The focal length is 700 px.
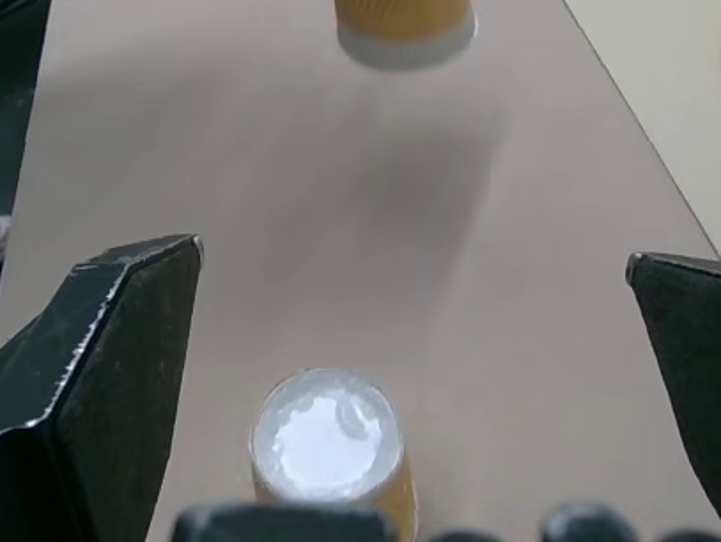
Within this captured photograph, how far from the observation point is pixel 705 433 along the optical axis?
0.277ft

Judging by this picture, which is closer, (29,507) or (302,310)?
(29,507)

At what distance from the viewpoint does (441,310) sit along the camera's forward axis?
0.356 meters

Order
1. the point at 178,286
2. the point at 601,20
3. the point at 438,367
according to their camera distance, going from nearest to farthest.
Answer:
1. the point at 178,286
2. the point at 438,367
3. the point at 601,20

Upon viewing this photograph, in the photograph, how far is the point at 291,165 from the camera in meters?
0.413

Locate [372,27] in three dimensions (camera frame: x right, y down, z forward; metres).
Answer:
(0.007, -0.121, 0.340)

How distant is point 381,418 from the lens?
0.766ft

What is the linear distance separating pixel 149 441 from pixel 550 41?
0.478m

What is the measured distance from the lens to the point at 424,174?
0.410m

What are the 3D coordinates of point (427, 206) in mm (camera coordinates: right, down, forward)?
(39, -37, 396)

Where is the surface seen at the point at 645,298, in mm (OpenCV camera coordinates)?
(41, 4, 100)

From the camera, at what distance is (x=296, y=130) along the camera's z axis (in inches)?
16.96

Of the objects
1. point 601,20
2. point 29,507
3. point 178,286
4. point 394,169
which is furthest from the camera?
point 601,20

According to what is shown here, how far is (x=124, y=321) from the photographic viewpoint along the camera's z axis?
0.235ft

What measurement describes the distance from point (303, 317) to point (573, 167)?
18.8cm

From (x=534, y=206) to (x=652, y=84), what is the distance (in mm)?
147

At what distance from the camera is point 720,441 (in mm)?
81

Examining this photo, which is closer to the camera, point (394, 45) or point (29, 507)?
point (29, 507)

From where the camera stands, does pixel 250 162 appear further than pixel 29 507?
Yes

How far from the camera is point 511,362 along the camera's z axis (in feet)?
1.116

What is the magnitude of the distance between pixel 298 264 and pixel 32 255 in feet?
0.463

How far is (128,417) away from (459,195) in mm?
344

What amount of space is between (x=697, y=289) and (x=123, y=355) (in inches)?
2.63
